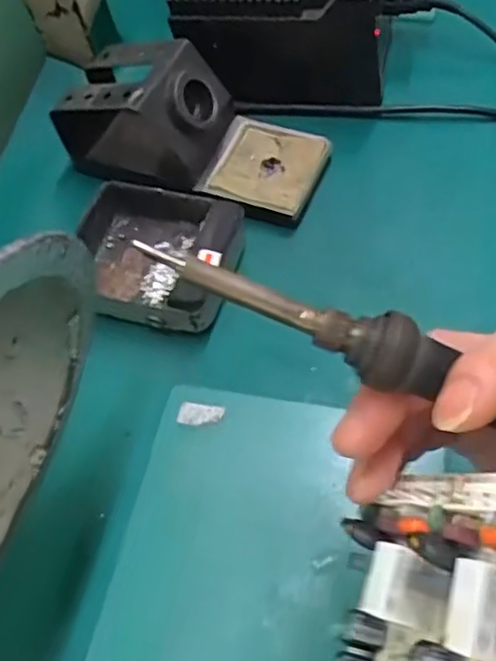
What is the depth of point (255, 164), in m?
0.42
